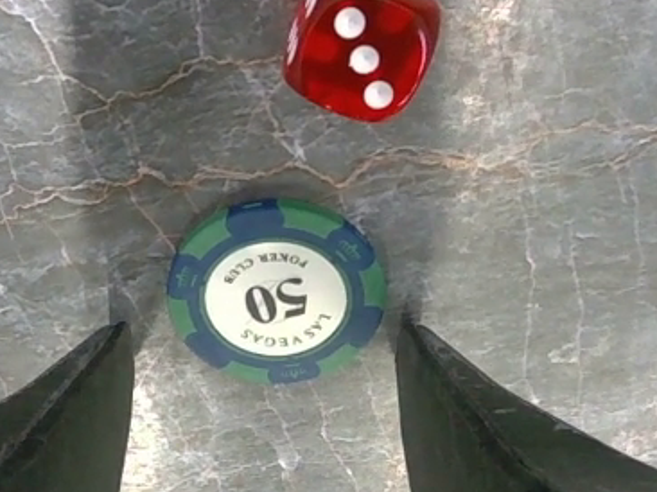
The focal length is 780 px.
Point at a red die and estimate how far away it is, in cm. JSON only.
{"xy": [365, 27], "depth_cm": 10.0}
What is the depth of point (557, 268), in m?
0.141
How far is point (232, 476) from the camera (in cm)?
17.2
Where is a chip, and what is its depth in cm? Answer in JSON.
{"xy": [275, 279], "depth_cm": 14.0}
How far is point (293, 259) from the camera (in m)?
0.137
